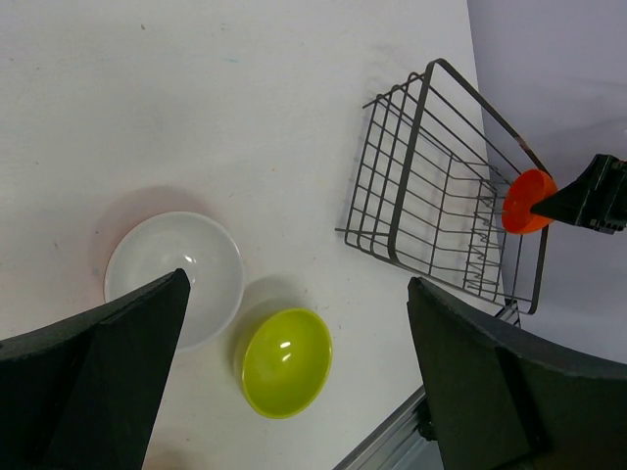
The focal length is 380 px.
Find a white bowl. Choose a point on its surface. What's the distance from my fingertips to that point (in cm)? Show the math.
Where the fingertips would meet: at (296, 283), depth ≈ 14.9 cm
White bowl: at (172, 240), depth ≈ 36.0 cm
Forward = object depth - fingertip depth = 36.0 - 14.9 = 21.1 cm
Right of the fingertips ≈ -12.5 cm
Down from the fingertips ≈ -1.5 cm
Straight-line distance = √(forward² + right² + down²) = √(21.1² + (-12.5)² + (-1.5)²) = 24.6 cm
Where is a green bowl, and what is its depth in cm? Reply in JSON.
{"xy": [286, 364], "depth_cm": 43.1}
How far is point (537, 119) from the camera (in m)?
0.701
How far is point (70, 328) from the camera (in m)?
0.089
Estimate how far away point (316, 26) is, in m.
0.464
